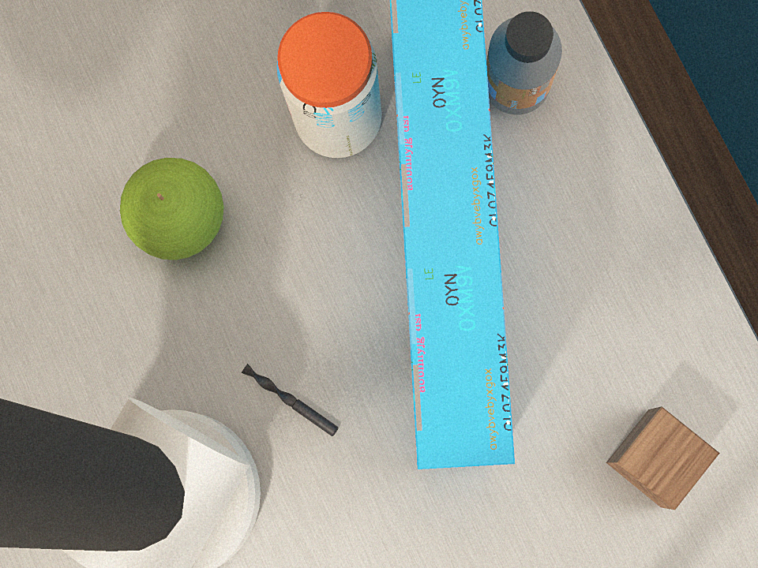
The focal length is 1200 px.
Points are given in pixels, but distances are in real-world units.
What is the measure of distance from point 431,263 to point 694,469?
24.4 cm

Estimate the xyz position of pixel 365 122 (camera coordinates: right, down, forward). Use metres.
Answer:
(-0.009, -0.107, 0.794)

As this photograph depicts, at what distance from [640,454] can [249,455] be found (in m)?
0.260

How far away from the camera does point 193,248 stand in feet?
2.652

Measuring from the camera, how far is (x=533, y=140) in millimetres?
854

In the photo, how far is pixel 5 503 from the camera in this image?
19.58 inches

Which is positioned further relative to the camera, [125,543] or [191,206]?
[191,206]

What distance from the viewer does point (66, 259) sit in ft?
2.794

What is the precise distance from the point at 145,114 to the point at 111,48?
5.7cm

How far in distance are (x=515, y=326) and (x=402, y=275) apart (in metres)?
0.087

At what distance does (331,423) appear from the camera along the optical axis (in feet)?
2.698

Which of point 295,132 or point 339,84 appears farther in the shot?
point 295,132

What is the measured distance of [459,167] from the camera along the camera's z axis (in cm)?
66.8

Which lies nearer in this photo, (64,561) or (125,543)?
(125,543)

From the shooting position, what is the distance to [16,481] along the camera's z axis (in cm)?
50.0

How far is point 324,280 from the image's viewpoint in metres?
0.844

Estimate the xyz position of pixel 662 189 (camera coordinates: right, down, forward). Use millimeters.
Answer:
(201, -67, 846)
